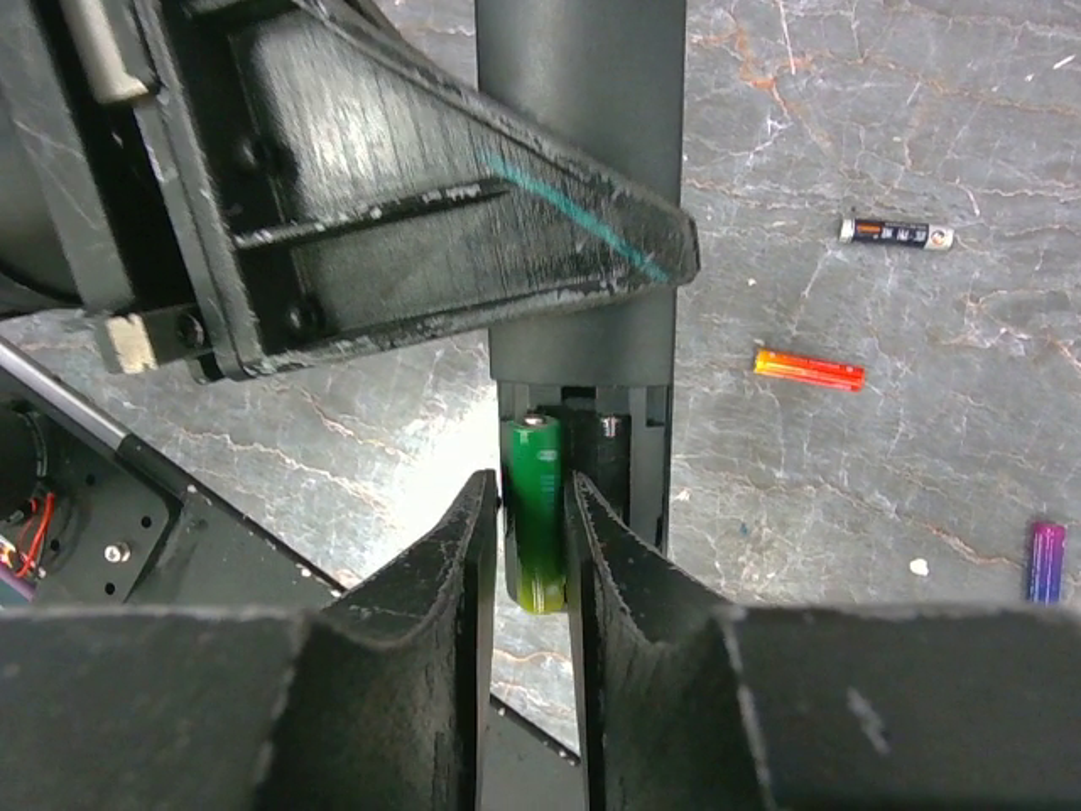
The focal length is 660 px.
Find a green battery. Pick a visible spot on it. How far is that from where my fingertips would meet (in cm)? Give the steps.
Where the fingertips would meet: pixel (527, 487), depth ~ 14.9 cm
Green battery: pixel (534, 472), depth ~ 13.5 cm
Ahead = object depth - fingertip depth = 13.5 - 14.9 = -1.4 cm
Right of the fingertips ~ 0.2 cm
Down from the fingertips ~ -0.5 cm
Total distance = sqrt(ahead**2 + right**2 + down**2) = sqrt((-1.4)**2 + 0.2**2 + (-0.5)**2) = 1.5 cm
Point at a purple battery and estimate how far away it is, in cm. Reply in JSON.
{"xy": [1049, 536], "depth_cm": 25.2}
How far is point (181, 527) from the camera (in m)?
0.332
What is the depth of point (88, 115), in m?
0.108
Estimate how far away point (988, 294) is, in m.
0.265
